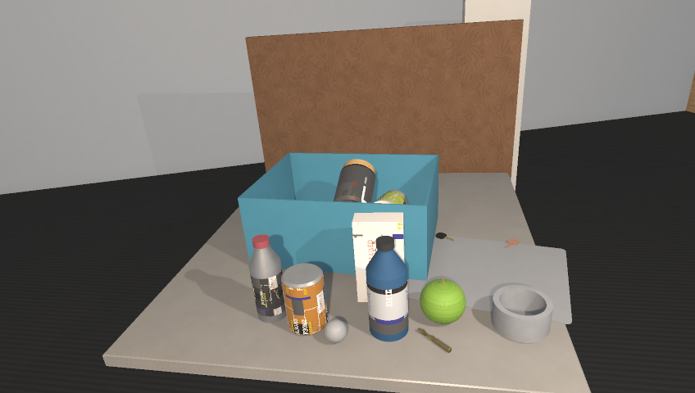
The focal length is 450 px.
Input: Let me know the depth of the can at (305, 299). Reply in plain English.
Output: The depth is 772 mm.
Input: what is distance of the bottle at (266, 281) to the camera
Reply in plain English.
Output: Roughly 811 mm.
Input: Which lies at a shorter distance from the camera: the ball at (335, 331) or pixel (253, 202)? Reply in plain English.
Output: The ball at (335, 331), by the look of it.
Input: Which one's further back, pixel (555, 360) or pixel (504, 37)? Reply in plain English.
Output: Pixel (504, 37) lies farther out.
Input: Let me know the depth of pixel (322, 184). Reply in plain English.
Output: 1240 mm.
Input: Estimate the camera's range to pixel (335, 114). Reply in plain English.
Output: The camera is 1460 mm from pixel (335, 114).
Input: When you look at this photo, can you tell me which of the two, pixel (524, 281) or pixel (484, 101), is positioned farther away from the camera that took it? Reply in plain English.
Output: That would be pixel (484, 101).
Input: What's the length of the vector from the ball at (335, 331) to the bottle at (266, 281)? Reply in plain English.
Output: Straight line: 153 mm.
